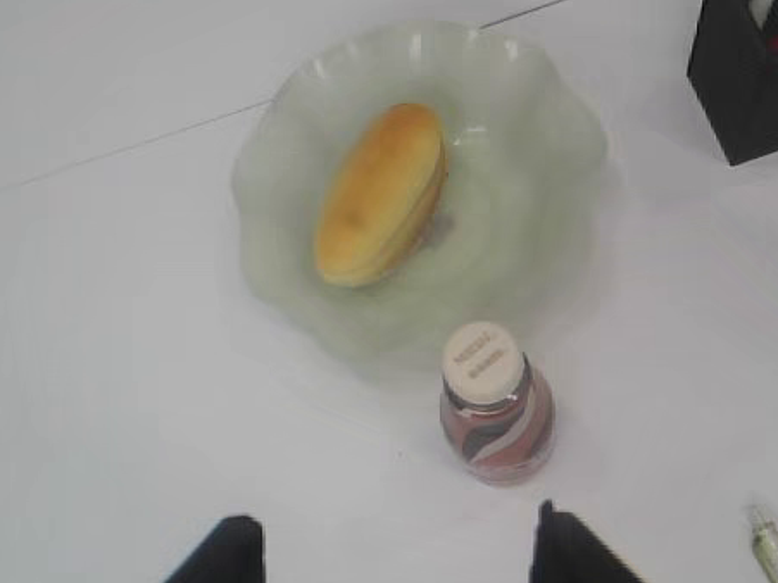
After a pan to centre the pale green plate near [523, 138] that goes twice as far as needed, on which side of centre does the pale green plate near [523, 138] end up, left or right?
left
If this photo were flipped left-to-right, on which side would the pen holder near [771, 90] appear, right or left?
left
